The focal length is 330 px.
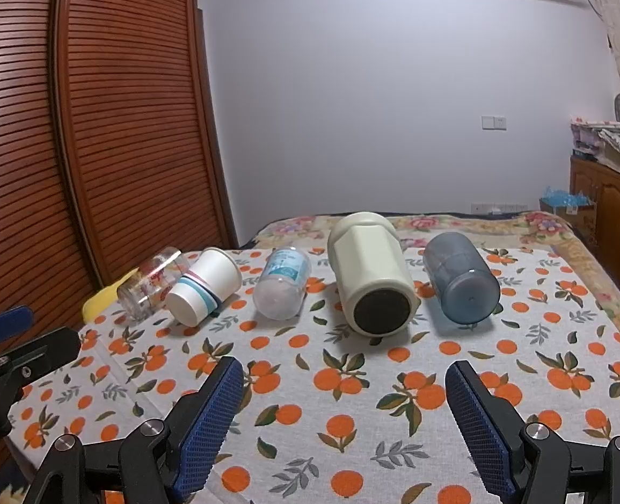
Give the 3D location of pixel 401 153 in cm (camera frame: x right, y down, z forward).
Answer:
(60.3, -67.0, 209.3)

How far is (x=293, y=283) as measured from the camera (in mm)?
347

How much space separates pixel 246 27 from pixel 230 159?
3.428 feet

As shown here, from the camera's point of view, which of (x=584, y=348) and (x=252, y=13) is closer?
(x=584, y=348)

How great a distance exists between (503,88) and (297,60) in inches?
55.06

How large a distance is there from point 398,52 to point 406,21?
24.0 cm

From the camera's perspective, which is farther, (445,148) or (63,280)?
(445,148)

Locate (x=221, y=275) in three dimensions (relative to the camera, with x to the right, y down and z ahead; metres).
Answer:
(-0.107, 0.028, 0.390)

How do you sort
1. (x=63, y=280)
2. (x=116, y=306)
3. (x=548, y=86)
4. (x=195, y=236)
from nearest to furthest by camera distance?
(x=116, y=306) < (x=63, y=280) < (x=195, y=236) < (x=548, y=86)

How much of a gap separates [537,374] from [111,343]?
47.0cm

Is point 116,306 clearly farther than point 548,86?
No

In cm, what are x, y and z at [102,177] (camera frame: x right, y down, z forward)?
(-62.6, -23.2, 83.4)

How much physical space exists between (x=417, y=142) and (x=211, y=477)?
2198mm

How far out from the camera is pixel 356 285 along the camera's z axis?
290 mm

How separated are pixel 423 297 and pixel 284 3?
2373mm

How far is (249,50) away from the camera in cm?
205.9

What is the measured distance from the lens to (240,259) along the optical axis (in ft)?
1.80

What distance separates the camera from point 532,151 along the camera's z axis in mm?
1802

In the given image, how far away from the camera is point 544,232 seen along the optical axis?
1.07 metres

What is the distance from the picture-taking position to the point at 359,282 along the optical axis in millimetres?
287

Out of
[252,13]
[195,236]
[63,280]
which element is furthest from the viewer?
[252,13]

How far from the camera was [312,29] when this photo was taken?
1895 millimetres

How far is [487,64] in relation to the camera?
5.496 feet
